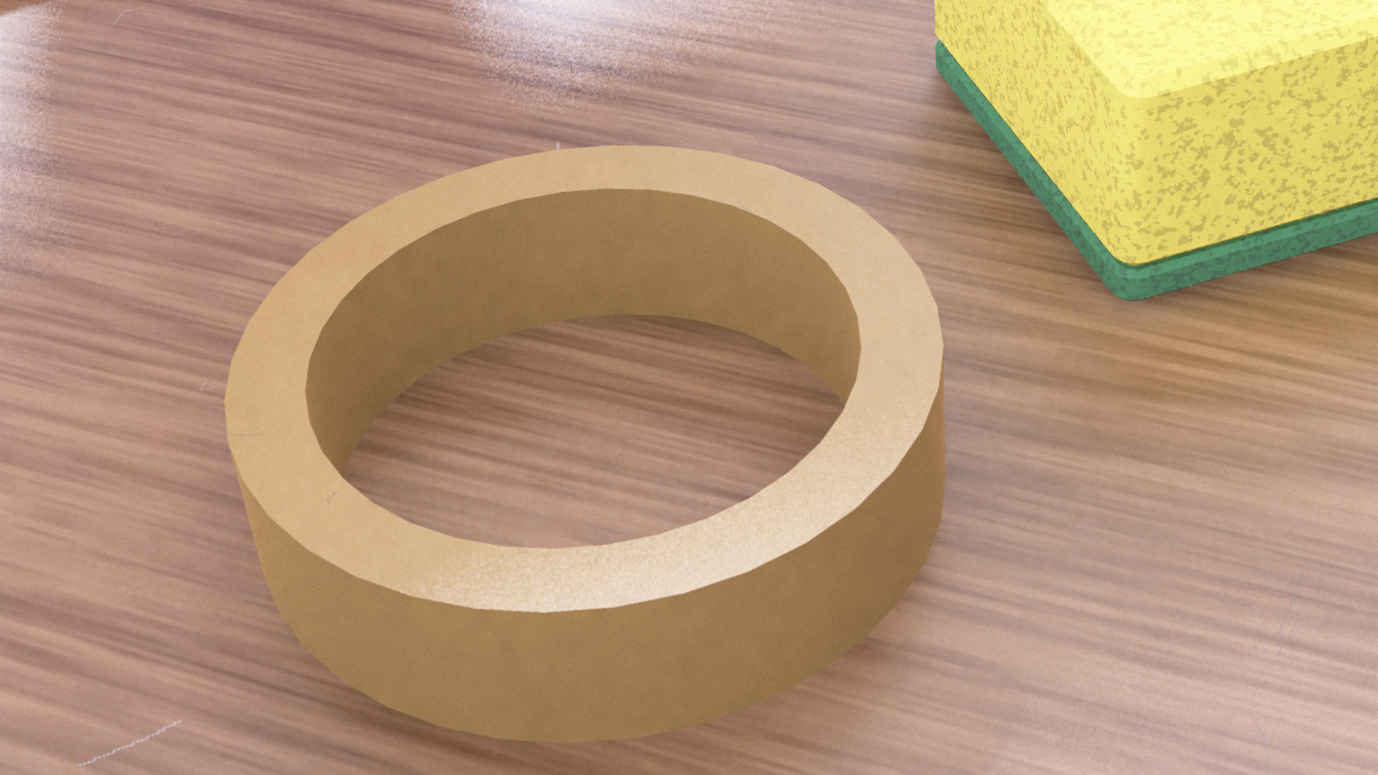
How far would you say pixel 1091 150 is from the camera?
0.37 metres

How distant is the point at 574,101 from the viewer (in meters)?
0.43

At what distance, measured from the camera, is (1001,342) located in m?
0.38

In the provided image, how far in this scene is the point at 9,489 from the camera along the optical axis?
36.7 centimetres

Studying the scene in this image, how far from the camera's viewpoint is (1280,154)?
36.9 centimetres

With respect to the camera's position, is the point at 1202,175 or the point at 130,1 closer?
the point at 1202,175

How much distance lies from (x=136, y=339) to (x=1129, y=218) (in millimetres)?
154

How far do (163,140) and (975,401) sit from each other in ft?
0.51

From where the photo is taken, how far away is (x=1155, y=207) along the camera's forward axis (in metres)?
0.37

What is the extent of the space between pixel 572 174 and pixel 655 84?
2.54 inches

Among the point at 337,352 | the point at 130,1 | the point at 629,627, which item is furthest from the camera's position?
the point at 130,1

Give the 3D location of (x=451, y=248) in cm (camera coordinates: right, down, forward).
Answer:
(-3.5, -2.1, 37.0)

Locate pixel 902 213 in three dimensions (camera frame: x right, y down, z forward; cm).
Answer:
(3.4, -2.8, 40.1)

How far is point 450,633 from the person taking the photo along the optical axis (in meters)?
0.31

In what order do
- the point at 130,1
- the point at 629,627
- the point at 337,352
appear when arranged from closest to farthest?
the point at 629,627
the point at 337,352
the point at 130,1

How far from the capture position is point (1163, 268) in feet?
1.23

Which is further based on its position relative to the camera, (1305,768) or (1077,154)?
(1077,154)

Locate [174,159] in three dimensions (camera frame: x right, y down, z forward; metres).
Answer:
(-0.088, -0.039, 0.429)

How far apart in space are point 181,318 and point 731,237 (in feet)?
0.30

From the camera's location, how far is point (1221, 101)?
0.36 m

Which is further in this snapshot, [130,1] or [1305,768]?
[130,1]

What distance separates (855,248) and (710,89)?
0.09 meters

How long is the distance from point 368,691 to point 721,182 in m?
0.09
